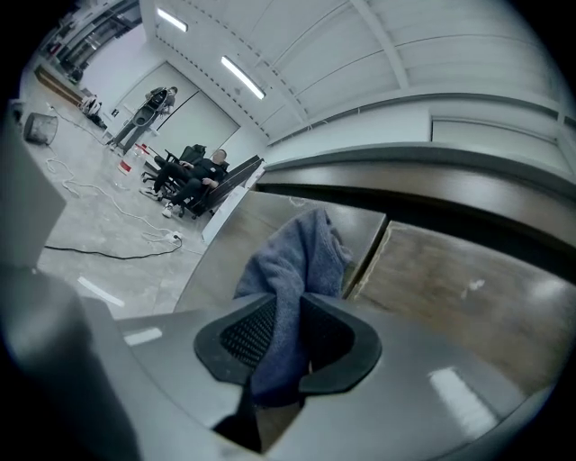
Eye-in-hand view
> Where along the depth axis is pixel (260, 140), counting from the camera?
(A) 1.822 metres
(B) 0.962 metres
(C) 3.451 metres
(C) 3.451 metres
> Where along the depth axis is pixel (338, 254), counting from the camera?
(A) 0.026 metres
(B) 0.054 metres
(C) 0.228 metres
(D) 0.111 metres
(D) 0.111 metres
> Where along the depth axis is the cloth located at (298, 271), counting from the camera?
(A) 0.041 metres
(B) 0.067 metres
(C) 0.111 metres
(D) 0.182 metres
(C) 0.111 metres
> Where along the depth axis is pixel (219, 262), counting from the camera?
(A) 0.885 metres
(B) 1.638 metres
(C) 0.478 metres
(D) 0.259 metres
(D) 0.259 metres
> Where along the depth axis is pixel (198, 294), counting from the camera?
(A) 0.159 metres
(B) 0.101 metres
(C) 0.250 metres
(C) 0.250 metres
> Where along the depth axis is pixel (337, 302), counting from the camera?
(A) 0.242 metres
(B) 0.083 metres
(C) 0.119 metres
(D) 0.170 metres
(B) 0.083 metres
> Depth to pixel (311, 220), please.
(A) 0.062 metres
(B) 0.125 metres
(B) 0.125 metres
